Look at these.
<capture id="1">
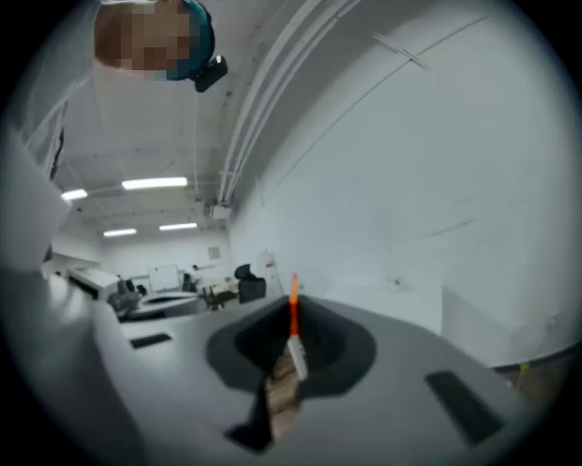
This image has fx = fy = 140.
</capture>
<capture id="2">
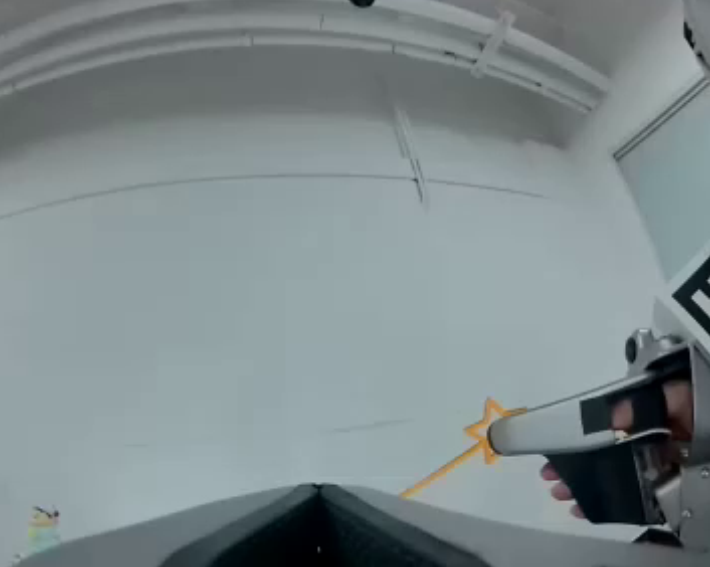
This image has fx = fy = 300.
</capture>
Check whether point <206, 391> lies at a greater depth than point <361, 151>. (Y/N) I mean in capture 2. N
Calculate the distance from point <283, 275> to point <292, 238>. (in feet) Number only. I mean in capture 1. 2.2
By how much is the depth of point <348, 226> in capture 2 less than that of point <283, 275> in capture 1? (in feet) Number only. 2.3
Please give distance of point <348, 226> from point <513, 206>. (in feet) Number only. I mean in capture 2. 3.2
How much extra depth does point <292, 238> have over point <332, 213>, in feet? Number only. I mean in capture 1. 1.8
